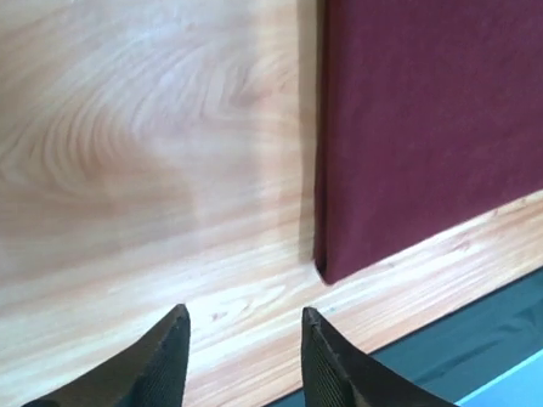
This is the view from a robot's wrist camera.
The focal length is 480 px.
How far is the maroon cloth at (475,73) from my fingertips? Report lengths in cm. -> 14.6
